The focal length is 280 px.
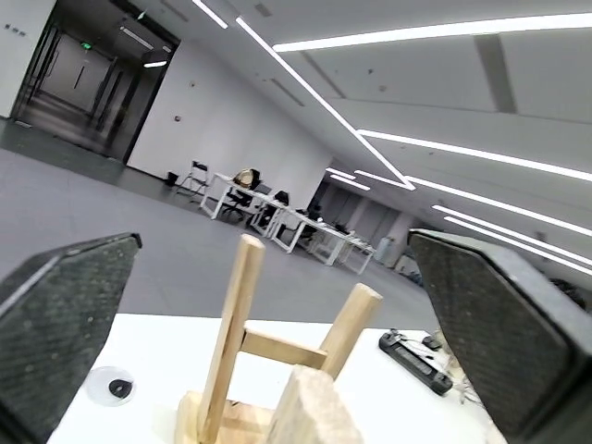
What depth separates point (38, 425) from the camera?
0.175 ft

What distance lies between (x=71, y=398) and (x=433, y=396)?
853mm

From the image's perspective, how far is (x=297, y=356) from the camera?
0.299m

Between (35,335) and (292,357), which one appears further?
(292,357)

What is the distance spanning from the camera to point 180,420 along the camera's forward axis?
31.0cm

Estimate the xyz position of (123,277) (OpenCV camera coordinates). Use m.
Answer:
(-0.051, 0.014, 0.086)

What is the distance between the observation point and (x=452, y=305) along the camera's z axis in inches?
2.88

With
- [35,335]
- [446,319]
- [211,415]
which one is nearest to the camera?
[35,335]

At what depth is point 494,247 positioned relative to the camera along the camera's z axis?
0.218 ft

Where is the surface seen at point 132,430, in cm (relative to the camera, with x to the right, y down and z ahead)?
(-15.9, 20.1, 28.1)

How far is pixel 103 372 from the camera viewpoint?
32.7cm

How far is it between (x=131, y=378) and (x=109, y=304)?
330 millimetres

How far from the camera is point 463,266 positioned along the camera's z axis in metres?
0.068

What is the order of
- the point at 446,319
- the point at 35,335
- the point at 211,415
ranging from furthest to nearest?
1. the point at 211,415
2. the point at 446,319
3. the point at 35,335

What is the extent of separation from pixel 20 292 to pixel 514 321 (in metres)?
0.093

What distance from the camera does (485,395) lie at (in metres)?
0.061

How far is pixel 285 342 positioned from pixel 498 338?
256mm

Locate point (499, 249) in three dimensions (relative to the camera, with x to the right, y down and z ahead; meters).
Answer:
(0.049, 0.004, 0.066)

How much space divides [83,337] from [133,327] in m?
0.411

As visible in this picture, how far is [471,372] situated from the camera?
65 millimetres

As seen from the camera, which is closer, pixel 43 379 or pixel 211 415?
pixel 43 379

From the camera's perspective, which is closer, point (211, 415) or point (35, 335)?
point (35, 335)

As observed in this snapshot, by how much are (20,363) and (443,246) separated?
9.6 cm
